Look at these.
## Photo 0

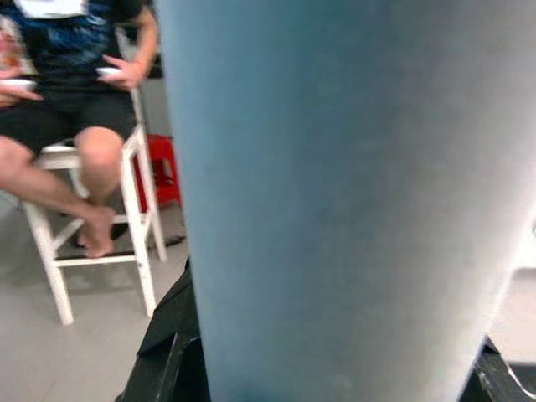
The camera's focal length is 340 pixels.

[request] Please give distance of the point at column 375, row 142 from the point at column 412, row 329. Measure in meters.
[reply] 0.032m.
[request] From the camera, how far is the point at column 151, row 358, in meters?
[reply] 0.062m.
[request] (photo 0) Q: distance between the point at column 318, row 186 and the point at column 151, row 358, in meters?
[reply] 0.045m.
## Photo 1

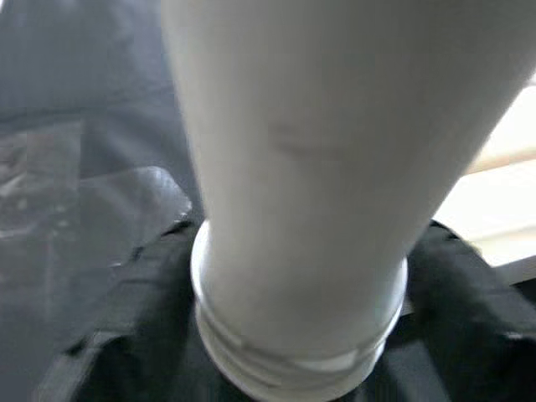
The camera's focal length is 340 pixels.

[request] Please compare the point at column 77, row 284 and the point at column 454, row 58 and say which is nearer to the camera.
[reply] The point at column 454, row 58.
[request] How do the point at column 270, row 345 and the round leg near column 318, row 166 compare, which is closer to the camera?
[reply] The round leg near column 318, row 166.
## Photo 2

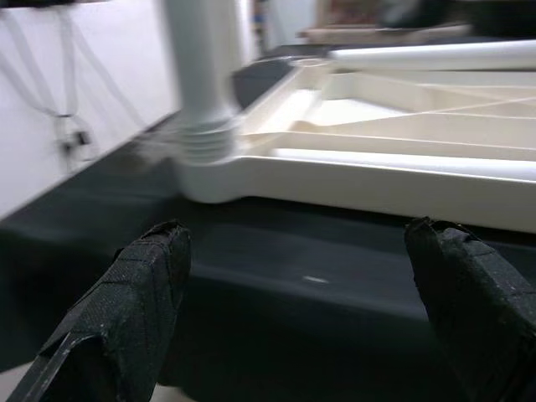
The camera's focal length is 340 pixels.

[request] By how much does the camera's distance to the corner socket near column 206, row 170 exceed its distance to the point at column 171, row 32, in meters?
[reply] 0.039m.
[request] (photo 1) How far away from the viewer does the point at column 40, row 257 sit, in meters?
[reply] 0.149m.
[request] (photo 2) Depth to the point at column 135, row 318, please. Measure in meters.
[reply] 0.068m.
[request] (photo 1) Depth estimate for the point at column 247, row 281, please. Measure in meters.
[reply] 0.060m.
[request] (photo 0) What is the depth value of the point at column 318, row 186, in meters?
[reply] 0.043m.
